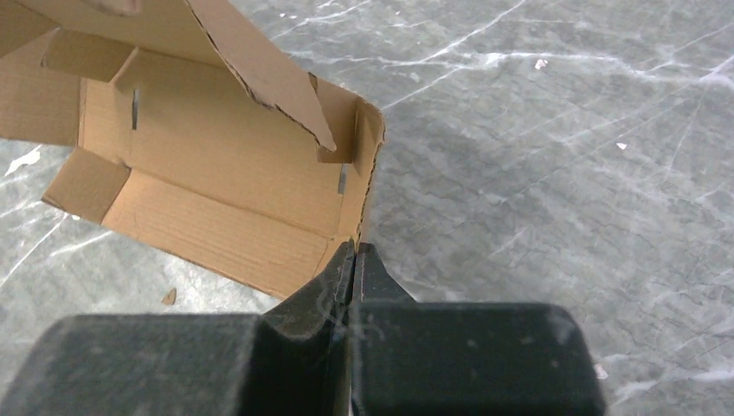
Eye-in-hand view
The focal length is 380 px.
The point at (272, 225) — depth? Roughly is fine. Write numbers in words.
Twenty-five centimetres.

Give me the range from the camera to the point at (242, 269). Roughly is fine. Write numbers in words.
Twenty-four centimetres.

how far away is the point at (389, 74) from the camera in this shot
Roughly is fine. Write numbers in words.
Twenty-eight centimetres.

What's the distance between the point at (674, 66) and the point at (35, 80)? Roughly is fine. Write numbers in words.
Forty-one centimetres.

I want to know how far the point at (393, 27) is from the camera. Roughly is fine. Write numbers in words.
Twenty-nine centimetres.

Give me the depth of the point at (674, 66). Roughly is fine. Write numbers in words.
Twenty-four centimetres.

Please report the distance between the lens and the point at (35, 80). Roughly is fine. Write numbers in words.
Twenty-four centimetres.

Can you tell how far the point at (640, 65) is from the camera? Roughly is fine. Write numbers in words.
Twenty-four centimetres.

